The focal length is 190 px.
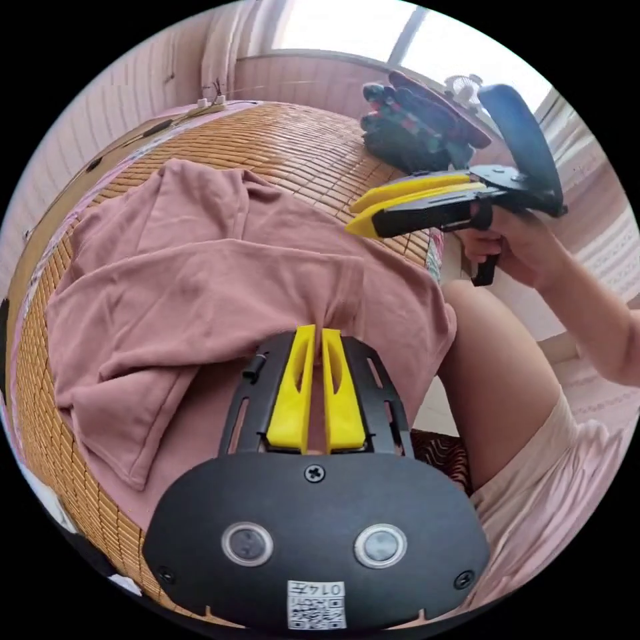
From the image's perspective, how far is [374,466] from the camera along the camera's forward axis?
0.047 metres

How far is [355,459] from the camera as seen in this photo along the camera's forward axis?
0.049m

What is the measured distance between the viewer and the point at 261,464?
0.153 ft

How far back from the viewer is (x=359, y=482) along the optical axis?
4.3cm

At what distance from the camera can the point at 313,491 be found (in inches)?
1.61

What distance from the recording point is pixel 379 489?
0.041m

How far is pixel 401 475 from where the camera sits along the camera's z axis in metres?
0.043

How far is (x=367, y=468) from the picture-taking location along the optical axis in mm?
46

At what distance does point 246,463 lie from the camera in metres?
0.046
